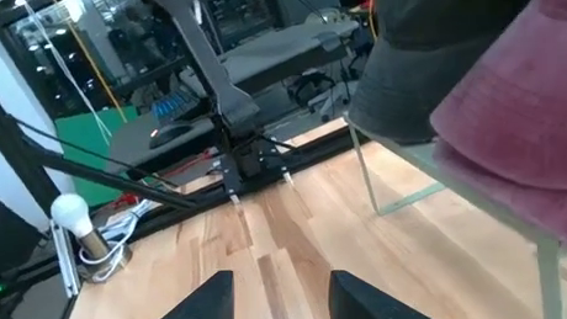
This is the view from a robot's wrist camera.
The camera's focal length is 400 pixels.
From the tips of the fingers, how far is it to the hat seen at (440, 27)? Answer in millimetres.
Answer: My estimate: 311 mm.
